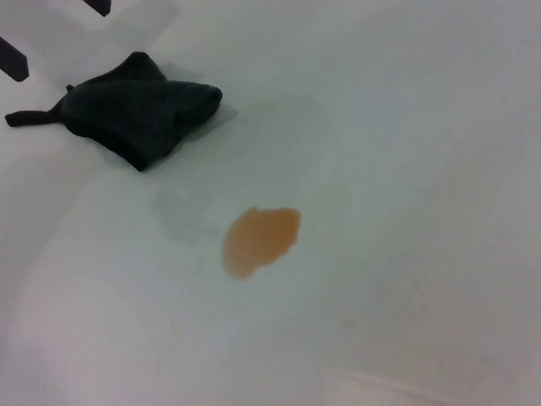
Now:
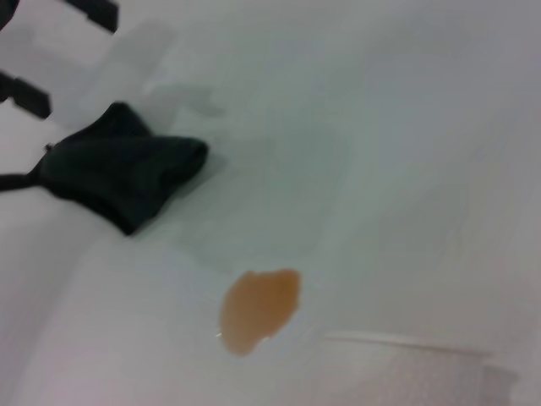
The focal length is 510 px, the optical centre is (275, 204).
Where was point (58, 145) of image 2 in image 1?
[80, 85]
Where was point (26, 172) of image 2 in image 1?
[47, 110]
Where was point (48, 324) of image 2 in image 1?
[61, 244]
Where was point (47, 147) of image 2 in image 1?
[68, 88]
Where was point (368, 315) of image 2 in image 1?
[360, 250]
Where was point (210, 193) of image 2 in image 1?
[220, 138]
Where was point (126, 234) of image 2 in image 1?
[138, 170]
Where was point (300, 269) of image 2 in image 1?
[299, 208]
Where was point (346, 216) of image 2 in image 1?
[346, 165]
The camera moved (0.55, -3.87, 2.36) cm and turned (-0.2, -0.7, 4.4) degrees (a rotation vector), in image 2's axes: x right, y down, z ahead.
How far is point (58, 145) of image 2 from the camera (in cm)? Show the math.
In image 1: (80, 85)
Lens distortion: small
Corrected for the turn = (80, 85) rotated by (0.2, 0.7, -4.4) degrees = (78, 99)
Disparity in y = 99 − 145 = -46 px
Pixels from centre = 99 − 204 = -105 px
Depth = (focal length × move down − pixels from centre × move ahead) / disparity = (510 × (-3.87) − (-105) × 2.36) / (-46) = (-1973.7 − (-247.8)) / (-46) = -1725.9 / (-46) = 37.5 cm
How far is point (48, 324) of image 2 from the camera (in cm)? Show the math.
In image 1: (61, 244)
Lens distortion: small
Corrected for the turn = (61, 244) rotated by (0.2, 0.7, -4.4) degrees = (72, 258)
Disparity in y = 258 − 324 = -66 px
Pixels from centre = 258 − 204 = 54 px
Depth = (focal length × move down − pixels from centre × move ahead) / disparity = (510 × (-3.87) − 54 × 2.36) / (-66) = (-1973.7 − 127.44) / (-66) = -2101.14 / (-66) = 31.8 cm
